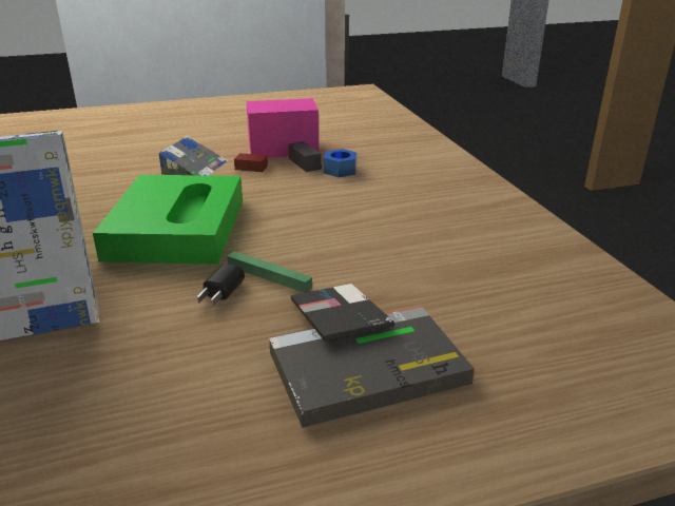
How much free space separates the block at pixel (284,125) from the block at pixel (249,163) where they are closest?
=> about 2 centimeters
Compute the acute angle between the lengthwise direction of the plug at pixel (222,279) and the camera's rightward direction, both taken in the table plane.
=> about 71°
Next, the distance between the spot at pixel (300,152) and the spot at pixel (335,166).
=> about 5 centimeters
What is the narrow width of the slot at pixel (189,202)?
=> about 3 centimeters
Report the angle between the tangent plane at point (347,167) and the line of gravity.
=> about 0°
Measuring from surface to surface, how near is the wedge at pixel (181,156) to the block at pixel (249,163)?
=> about 2 centimeters
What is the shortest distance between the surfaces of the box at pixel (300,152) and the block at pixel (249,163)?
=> about 3 centimeters
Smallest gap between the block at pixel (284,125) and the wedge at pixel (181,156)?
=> about 3 centimeters
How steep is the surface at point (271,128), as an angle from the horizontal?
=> about 90°
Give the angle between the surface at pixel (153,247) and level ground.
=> about 90°
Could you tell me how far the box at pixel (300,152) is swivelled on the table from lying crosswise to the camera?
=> about 62°
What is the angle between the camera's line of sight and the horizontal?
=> about 29°
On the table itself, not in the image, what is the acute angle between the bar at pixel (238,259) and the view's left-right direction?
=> about 32°
